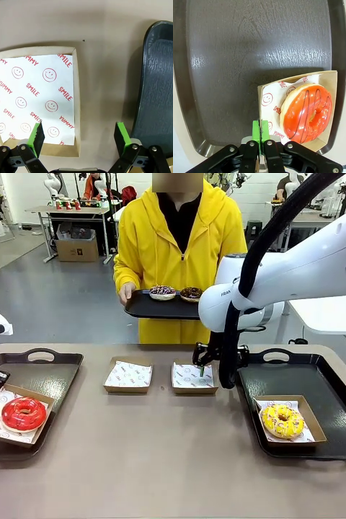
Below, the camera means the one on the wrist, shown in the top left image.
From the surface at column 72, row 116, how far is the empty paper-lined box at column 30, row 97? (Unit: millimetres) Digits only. 62
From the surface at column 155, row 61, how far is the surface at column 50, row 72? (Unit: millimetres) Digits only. 131
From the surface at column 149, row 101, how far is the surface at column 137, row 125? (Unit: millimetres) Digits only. 39
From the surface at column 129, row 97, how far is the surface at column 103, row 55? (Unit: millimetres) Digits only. 65
